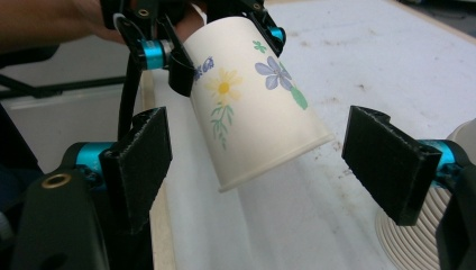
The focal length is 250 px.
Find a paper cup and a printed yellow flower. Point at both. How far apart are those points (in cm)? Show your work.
Paper cup: pixel (262, 126), depth ≈ 10.8 cm
Printed yellow flower: pixel (220, 86), depth ≈ 11.7 cm
Offset across the image ≈ 2.7 cm
Depth offset = 11.7 - 10.8 = 0.9 cm
Total distance = √(offset across the image² + depth offset²) = √(2.7² + 0.9²) = 2.8 cm
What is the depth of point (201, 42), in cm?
12.6
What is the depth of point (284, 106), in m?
0.111
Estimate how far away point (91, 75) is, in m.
1.516
